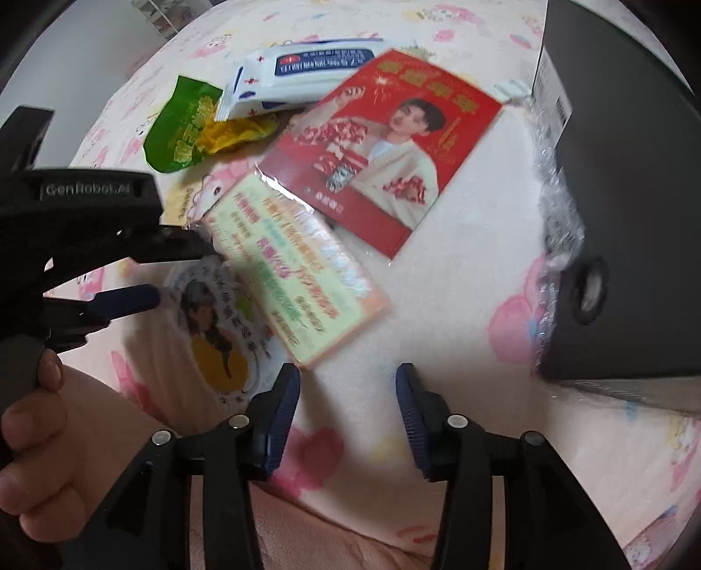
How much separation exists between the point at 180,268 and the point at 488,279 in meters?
0.164

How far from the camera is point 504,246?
105mm

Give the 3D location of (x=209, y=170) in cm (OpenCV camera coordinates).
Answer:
(-9.5, -9.0, 15.3)

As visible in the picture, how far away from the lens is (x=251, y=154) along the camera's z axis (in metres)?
0.146

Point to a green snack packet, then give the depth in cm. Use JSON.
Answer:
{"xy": [175, 130], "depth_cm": 14.3}

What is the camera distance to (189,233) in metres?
0.096

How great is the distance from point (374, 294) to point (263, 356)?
0.059m

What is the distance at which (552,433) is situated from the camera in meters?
0.089

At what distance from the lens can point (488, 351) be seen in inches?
4.02

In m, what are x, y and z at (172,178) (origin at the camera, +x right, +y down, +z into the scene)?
(-0.138, -0.097, 0.163)

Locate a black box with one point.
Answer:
(622,219)

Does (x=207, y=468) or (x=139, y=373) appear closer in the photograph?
(x=207, y=468)

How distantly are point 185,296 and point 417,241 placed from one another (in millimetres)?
128

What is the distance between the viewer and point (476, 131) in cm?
11.0

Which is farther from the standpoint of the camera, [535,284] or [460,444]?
[535,284]

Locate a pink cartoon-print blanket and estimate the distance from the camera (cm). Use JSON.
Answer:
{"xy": [459, 262], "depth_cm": 10.8}

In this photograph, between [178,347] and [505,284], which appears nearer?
[505,284]

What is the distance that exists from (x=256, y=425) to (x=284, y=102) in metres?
0.170

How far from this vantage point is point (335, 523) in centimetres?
10.7

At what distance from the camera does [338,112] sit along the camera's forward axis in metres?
0.117
